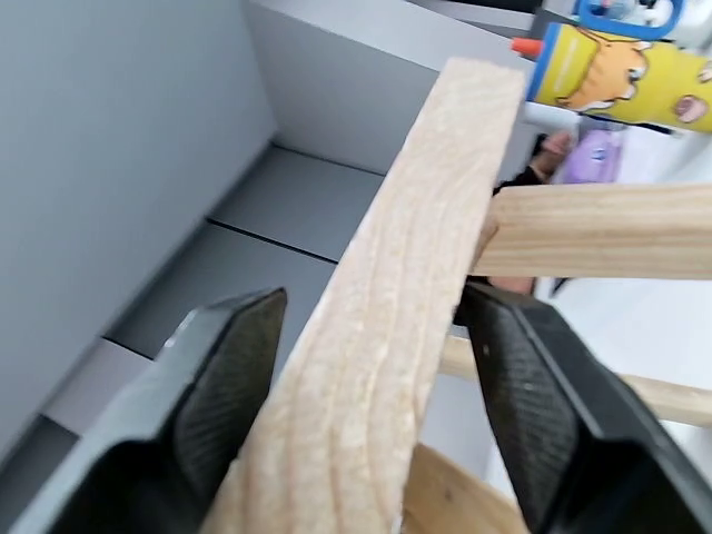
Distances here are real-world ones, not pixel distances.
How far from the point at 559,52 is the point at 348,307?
387 millimetres

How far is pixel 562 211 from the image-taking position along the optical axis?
0.367ft

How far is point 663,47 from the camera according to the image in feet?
0.989

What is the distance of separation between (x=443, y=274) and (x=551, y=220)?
5.7cm

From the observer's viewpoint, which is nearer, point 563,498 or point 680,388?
point 563,498

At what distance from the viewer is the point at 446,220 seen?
8.7 centimetres

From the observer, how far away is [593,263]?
0.387 feet

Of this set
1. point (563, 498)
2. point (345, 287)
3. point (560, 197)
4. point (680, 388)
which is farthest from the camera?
point (680, 388)

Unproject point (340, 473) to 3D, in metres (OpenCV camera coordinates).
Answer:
(-0.003, 0.034, 0.061)

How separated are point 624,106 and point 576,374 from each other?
0.402m

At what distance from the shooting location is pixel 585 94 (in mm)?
334

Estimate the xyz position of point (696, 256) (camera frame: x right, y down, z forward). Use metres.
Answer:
(0.109, -0.009, 0.108)

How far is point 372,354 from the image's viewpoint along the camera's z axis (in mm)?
72

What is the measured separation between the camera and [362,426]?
65mm

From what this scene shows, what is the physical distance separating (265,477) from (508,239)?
103 millimetres

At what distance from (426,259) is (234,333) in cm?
4.7

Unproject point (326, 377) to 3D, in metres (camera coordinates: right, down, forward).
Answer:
(-0.007, 0.019, 0.070)

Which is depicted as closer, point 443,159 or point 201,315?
point 201,315

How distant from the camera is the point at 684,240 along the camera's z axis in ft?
0.344

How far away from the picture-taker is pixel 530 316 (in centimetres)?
6.7

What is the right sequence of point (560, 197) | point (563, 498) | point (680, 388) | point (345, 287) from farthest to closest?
point (680, 388) > point (560, 197) > point (345, 287) > point (563, 498)

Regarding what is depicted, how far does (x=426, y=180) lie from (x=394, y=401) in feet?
0.195
